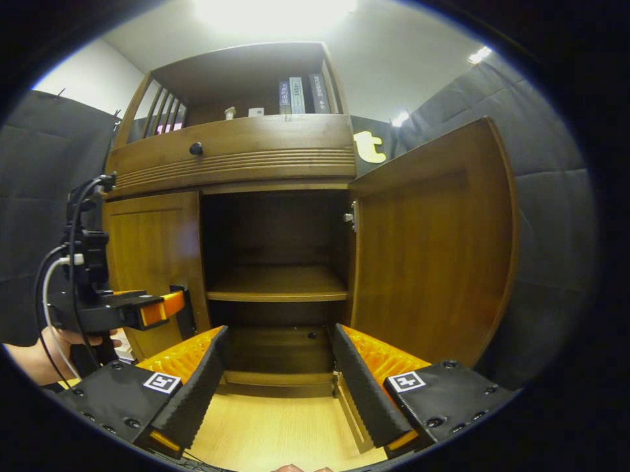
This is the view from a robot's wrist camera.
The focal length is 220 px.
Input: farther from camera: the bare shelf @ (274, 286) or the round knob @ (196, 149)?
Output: The bare shelf.
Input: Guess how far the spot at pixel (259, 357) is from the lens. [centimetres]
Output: 52.2 centimetres.
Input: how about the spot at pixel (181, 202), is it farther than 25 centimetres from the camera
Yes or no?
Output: Yes.
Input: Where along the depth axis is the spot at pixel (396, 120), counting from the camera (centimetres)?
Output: 120.8 centimetres.
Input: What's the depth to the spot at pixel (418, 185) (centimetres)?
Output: 17.5 centimetres.
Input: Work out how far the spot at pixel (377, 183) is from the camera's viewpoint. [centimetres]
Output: 25.6 centimetres.
